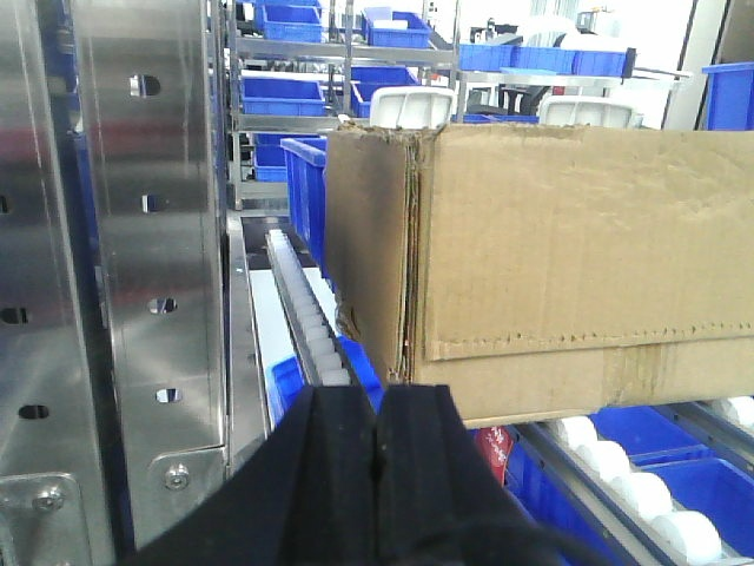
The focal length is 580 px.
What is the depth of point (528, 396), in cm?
37.9
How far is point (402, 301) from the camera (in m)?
0.357
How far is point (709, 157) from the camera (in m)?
0.351
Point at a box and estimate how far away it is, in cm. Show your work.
Location: (550, 271)
Opposite edges: (539, 126), (539, 419)
Size in the image = 419 − 126 = 293 px
Physical size ≈ 19.0 cm
Distance = focal length × physical size ÷ size in the image = 580 × 19.0 ÷ 293 = 37.6 cm
